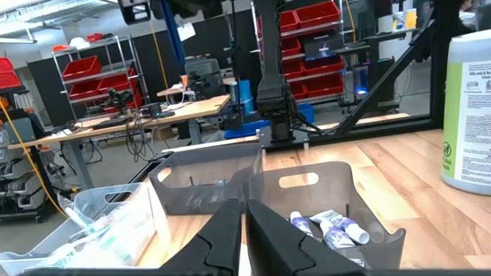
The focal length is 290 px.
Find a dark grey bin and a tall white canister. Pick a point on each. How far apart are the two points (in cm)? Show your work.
Dark grey bin: at (323, 196), depth ≈ 43.2 cm
Tall white canister: at (471, 130), depth ≈ 38.6 cm
Difference across the image ≈ 20.8 cm
Depth difference = 43.2 - 38.6 = 4.6 cm
Straight-line distance = √(difference across the image² + depth difference²) = √(20.8² + 4.6²) = 21.3 cm
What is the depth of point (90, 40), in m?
4.67
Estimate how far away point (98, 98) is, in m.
4.69
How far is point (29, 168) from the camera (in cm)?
266.8
